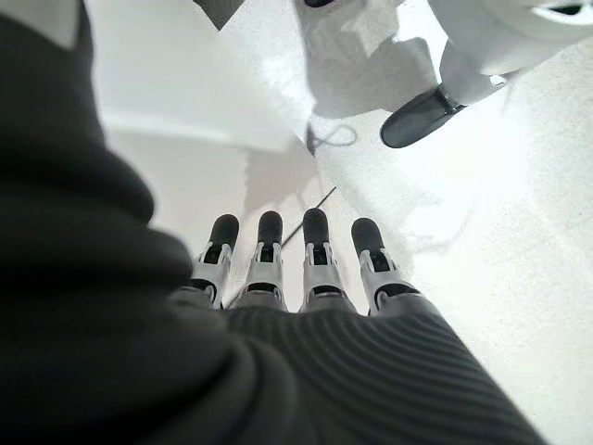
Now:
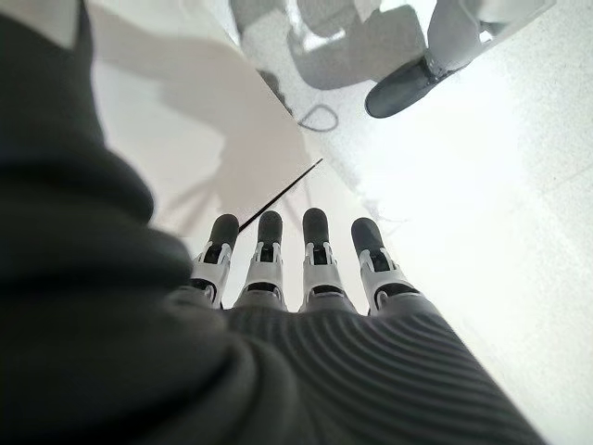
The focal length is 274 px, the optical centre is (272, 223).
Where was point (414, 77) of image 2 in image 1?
[429, 108]
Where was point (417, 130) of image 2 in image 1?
[433, 160]
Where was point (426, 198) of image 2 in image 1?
[443, 229]
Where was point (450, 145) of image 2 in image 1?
[468, 175]
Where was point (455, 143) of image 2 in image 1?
[473, 174]
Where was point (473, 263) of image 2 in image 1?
[493, 299]
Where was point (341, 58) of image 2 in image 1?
[355, 88]
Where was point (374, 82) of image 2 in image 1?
[389, 111]
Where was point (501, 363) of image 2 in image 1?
[523, 407]
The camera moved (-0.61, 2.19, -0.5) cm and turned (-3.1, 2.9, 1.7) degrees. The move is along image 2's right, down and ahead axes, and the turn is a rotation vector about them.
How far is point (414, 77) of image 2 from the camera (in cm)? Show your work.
Match in image 1: (429, 108)
Lens distortion: small
Corrected for the turn = (429, 108) rotated by (3.1, -2.9, -1.7) degrees = (411, 89)
Shift in y = 89 - 77 = 12 px
Pixels from centre = 89 - 223 = -134 px
Depth = (focal length * move down - pixels from centre * move ahead) / shift = (274 * 2.19 - (-134) * (-0.5)) / 12 = (600.06 - 67) / 12 = 533.06 / 12 = 44.4 cm
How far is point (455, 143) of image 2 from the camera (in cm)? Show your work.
Match in image 1: (473, 174)
Lens distortion: small
Corrected for the turn = (473, 174) rotated by (3.1, -2.9, -1.7) degrees = (453, 155)
Shift in y = 155 - 143 = 12 px
Pixels from centre = 155 - 223 = -68 px
Depth = (focal length * move down - pixels from centre * move ahead) / shift = (274 * 2.19 - (-68) * (-0.5)) / 12 = (600.06 - 34) / 12 = 566.06 / 12 = 47.2 cm
